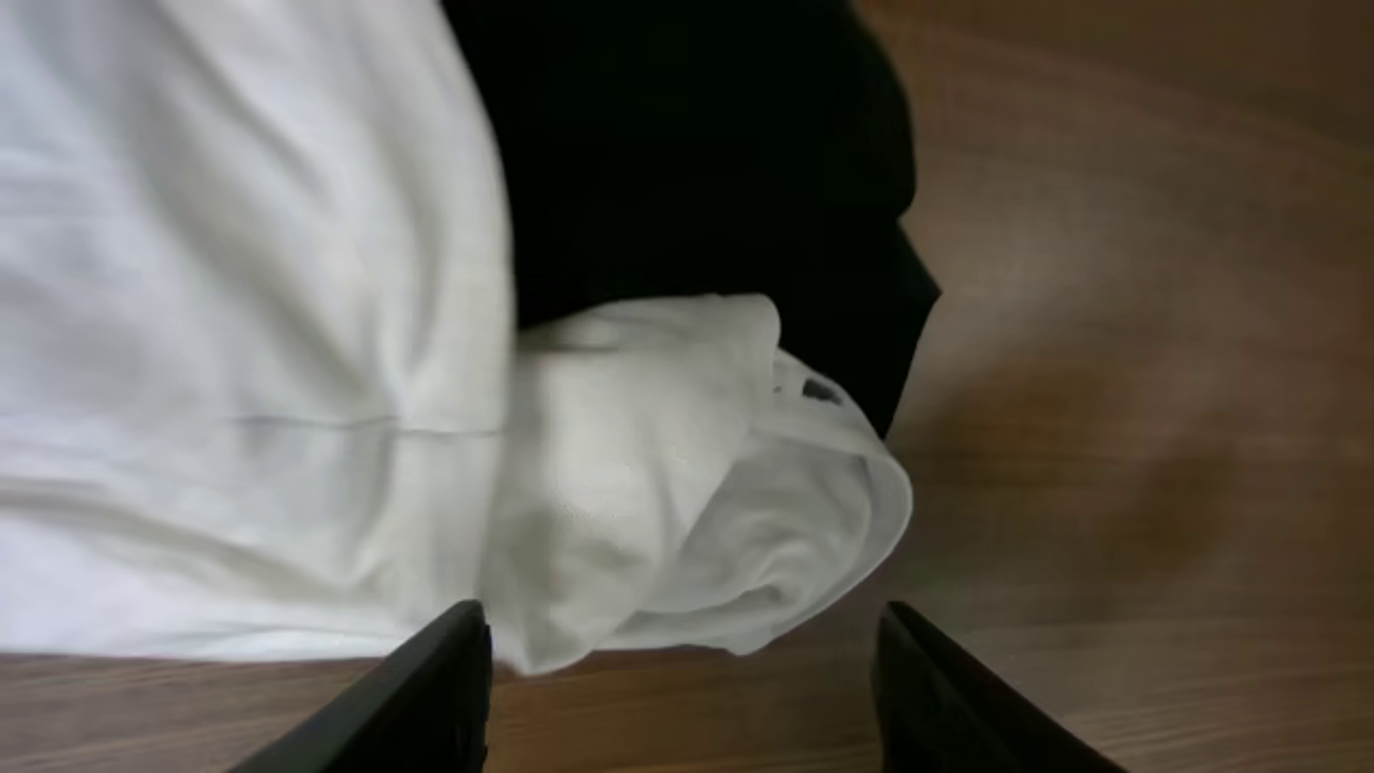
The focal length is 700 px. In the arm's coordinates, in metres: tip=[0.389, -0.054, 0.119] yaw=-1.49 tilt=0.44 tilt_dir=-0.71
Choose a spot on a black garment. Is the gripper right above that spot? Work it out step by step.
Black garment: pixel (698, 119)
Spot straight below the gripper: (552, 432)
Gap right in the image ≈ 0.043 m
Gap up in the image ≈ 0.096 m
Image right, in the arm's axes = (cos(yaw), sin(yaw)) = (cos(-1.49), sin(-1.49)) = (0.081, -0.997)
Image up, in the arm's axes = (-sin(yaw), cos(yaw)) = (0.997, 0.081)
Move = gap right × image right + gap up × image up = 0.043 × (0.081, -0.997) + 0.096 × (0.997, 0.081) = (0.099, -0.035) m
Target = tip + move = (0.389, -0.054) + (0.099, -0.035) = (0.488, -0.089) m
Length of the move = √(0.099² + (-0.035)²) = 0.105 m
Lined up (within 0.02 m)? 0.105 ≥ 0.02, so no
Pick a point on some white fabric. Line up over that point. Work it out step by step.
White fabric: pixel (284, 482)
Spot straight below the gripper: (552, 432)
Gap right in the image ≈ -0.066 m
Gap up in the image ≈ 0.002 m
Image right, in the arm's axes = (cos(yaw), sin(yaw)) = (cos(-1.49), sin(-1.49)) = (0.081, -0.997)
Image up, in the arm's axes = (-sin(yaw), cos(yaw)) = (0.997, 0.081)
Move = gap right × image right + gap up × image up = -0.066 × (0.081, -0.997) + 0.002 × (0.997, 0.081) = (-0.003, 0.066) m
Target = tip + move = (0.389, -0.054) + (-0.003, 0.066) = (0.386, 0.012) m
Length of the move = √((-0.003)² + 0.066²) = 0.066 m
Lined up before the move (within 0.02 m)? 0.066 ≥ 0.02, so no
